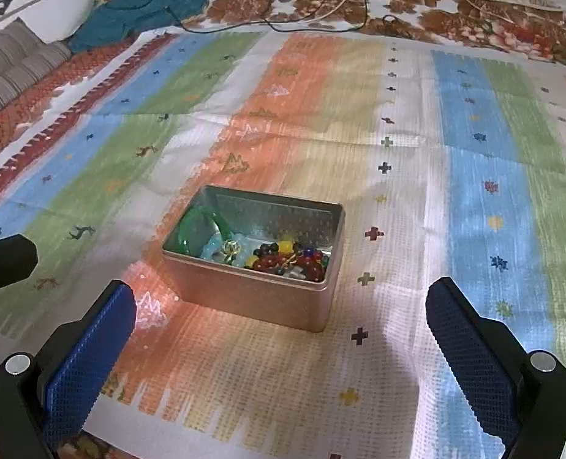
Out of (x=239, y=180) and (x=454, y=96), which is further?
(x=454, y=96)

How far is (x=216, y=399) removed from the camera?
0.269 m

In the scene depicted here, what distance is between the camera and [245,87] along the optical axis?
24.33 inches

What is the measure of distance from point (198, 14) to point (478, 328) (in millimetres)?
1090

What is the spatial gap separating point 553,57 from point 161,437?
1.053m

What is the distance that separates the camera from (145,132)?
54.2 centimetres

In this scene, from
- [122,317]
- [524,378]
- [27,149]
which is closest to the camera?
[524,378]

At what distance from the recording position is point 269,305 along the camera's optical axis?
30.6cm

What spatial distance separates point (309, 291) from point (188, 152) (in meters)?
0.305

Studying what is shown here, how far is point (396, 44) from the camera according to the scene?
2.392ft

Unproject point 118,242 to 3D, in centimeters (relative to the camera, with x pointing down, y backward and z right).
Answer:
(1.7, -38.6, -17.9)

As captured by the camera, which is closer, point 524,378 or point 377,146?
point 524,378

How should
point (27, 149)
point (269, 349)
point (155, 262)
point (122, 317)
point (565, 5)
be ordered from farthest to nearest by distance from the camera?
point (565, 5), point (27, 149), point (155, 262), point (269, 349), point (122, 317)

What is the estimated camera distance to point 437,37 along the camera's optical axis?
756mm

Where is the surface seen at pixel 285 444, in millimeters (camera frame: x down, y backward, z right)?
(156, -242, 1)

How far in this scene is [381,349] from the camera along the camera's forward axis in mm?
289

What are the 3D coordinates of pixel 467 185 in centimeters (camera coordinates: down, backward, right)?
(-5.0, -42.3, 22.6)

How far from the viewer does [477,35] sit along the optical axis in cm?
76.2

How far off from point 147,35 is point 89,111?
0.382m

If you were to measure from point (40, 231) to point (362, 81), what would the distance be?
0.559 m

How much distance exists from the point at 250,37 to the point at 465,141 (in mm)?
547

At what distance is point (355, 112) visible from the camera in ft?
1.800

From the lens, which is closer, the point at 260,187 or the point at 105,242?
the point at 105,242
